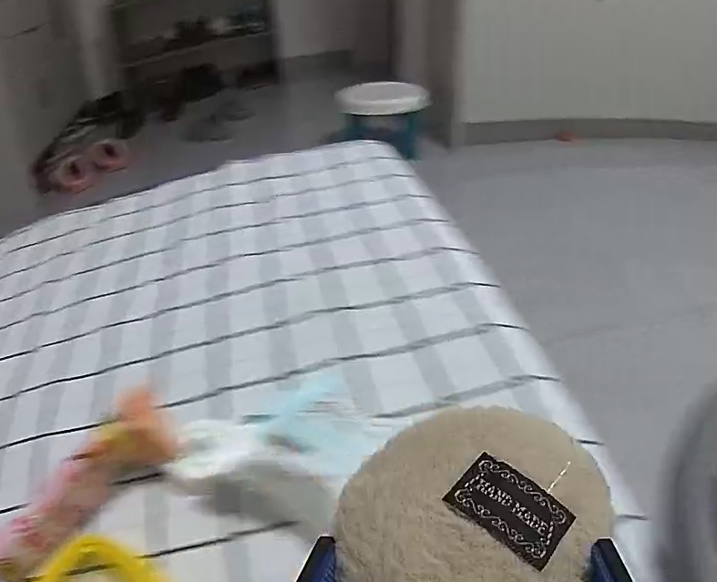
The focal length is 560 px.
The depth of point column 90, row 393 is 31.9 centimetres.
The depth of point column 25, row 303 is 42.1 centimetres.
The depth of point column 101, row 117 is 259.7 centimetres.
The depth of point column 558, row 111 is 170.6 centimetres.
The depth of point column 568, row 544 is 9.7 centimetres.
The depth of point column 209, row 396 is 30.4 centimetres.
